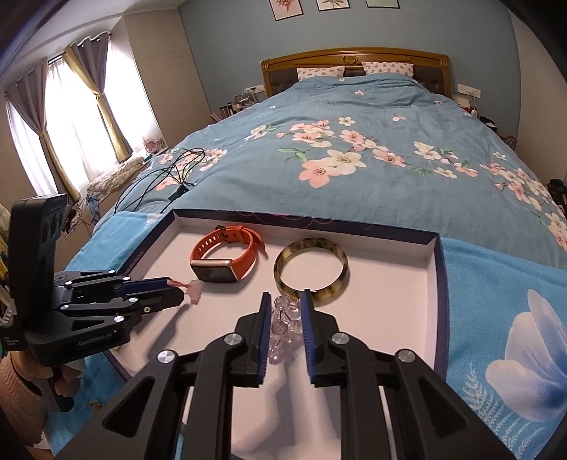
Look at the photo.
How far does point <256, 347> lie from the point of view of this shot?
A: 21.2 centimetres B: 12.5 centimetres C: 7.4 centimetres
C

Depth difference? point <249, 153> vs. point <394, 382>.
A: 17.2 centimetres B: 27.8 centimetres C: 44.7 centimetres
C

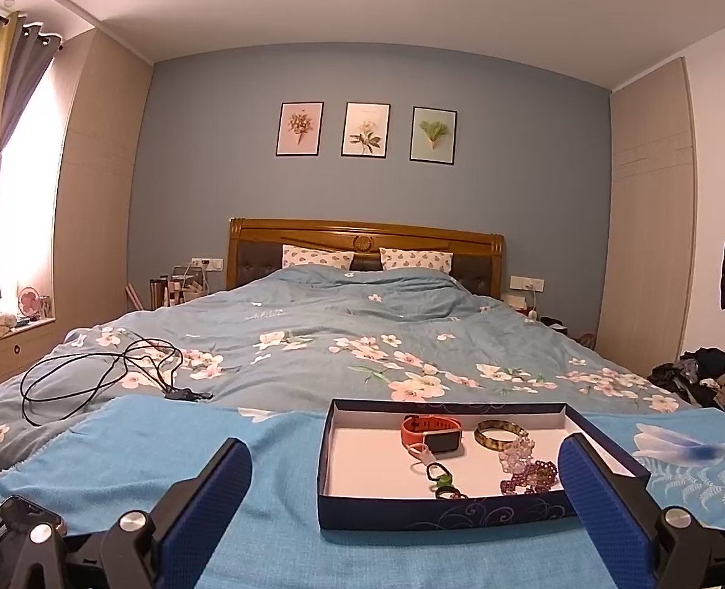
How far does point <156, 491> lie from the point of view of this shot?
A: 16.1 centimetres B: 38.7 centimetres C: 25.0 centimetres
C

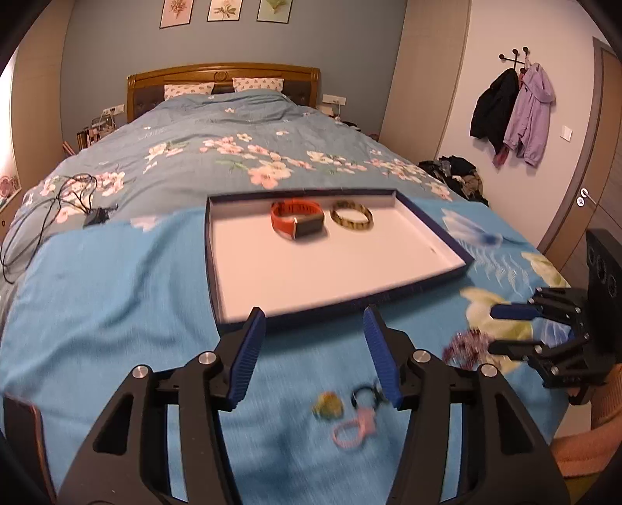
How far does point <336, 267> lie from the point of view of this shot?
A: 25.4 centimetres B: 41.1 centimetres C: 15.7 centimetres
A

